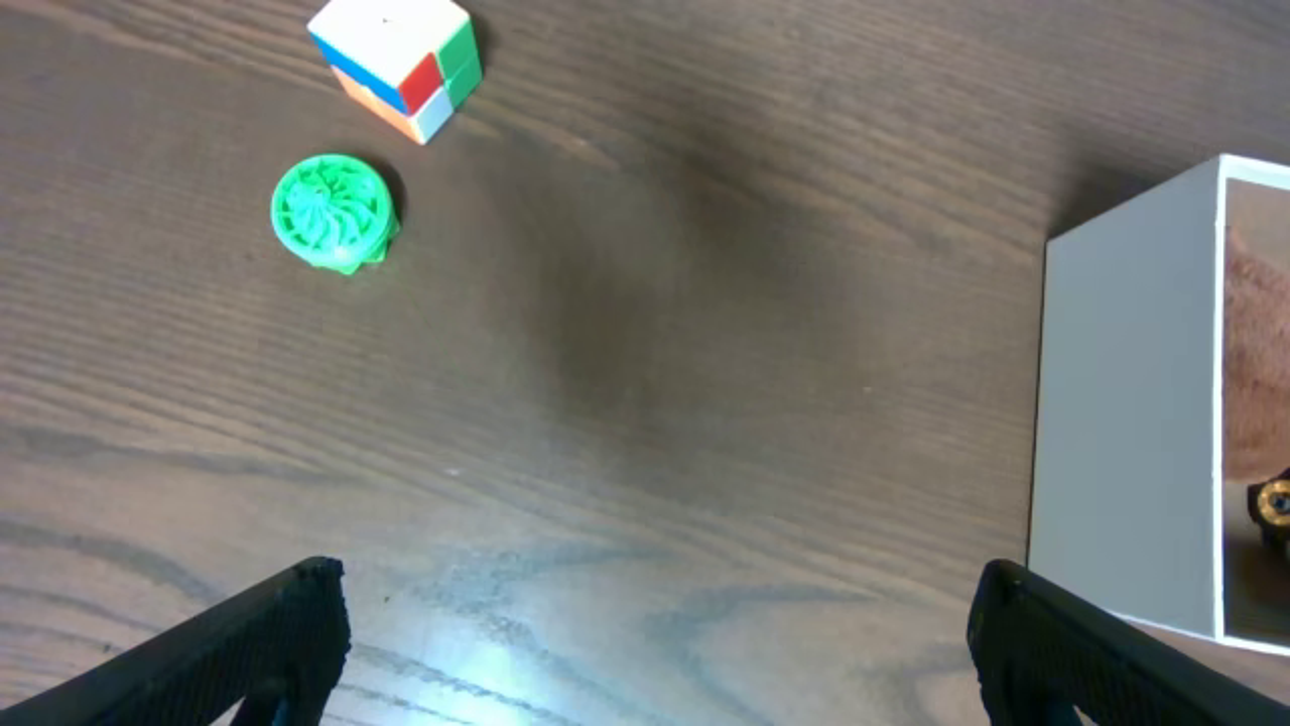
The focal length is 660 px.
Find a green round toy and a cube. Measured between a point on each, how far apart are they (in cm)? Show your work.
Green round toy: pixel (333, 202), depth ≈ 29.5 cm
Cube: pixel (396, 43), depth ≈ 28.3 cm
Difference in the image plane ≈ 7.4 cm
Depth difference = 29.5 - 28.3 = 1.2 cm
Total distance = sqrt(difference in the image plane^2 + depth difference^2) = sqrt(7.4^2 + 1.2^2) = 7.5 cm
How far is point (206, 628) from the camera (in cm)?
7.0
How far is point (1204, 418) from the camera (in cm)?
23.8
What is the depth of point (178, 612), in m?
0.282
